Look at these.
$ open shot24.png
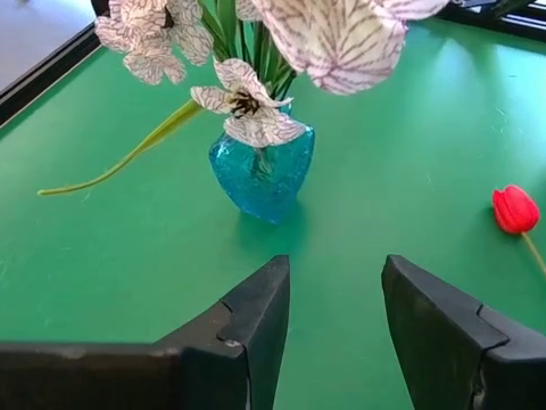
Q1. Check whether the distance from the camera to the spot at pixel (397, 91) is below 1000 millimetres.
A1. yes

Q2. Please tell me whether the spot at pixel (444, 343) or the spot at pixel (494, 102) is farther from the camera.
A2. the spot at pixel (494, 102)

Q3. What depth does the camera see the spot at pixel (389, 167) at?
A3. about 406 millimetres

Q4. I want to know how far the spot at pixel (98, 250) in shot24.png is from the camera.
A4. about 361 millimetres

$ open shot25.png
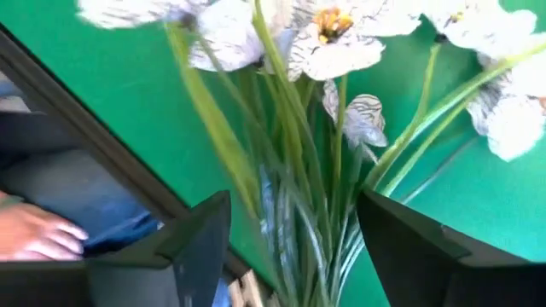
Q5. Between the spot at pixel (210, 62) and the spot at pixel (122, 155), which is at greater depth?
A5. the spot at pixel (122, 155)

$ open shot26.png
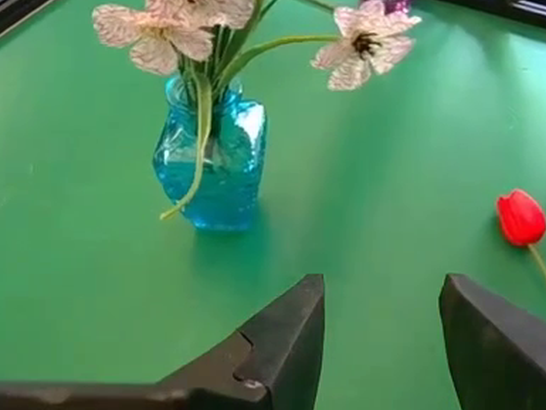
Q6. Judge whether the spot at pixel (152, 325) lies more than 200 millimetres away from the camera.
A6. yes

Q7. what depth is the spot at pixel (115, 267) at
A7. about 369 millimetres

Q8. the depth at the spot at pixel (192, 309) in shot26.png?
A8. about 345 millimetres

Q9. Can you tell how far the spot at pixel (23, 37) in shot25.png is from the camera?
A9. about 136 millimetres

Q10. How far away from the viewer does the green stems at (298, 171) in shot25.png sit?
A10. about 111 millimetres

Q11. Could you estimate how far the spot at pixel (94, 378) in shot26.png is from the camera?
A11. about 317 millimetres

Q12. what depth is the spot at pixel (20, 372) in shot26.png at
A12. about 322 millimetres

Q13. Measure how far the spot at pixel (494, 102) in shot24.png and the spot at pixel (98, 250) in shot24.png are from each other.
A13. about 499 millimetres

